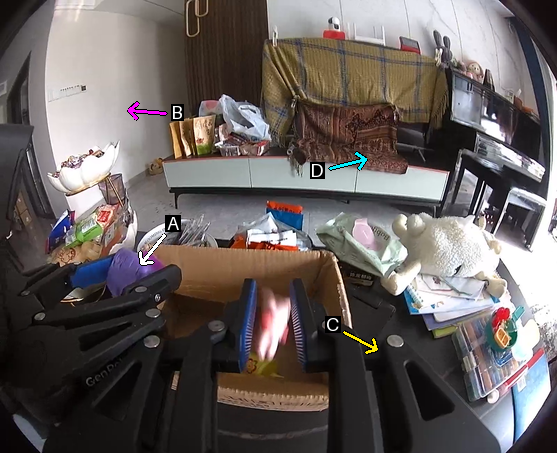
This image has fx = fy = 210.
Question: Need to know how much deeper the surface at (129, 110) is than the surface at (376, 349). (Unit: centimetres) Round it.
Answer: 185 cm.

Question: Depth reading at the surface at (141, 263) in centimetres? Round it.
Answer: 12 cm.

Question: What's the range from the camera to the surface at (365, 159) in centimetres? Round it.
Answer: 113 cm.

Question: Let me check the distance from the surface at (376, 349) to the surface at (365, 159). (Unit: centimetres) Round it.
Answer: 126 cm.

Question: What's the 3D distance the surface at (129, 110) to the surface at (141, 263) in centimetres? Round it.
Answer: 285 cm.

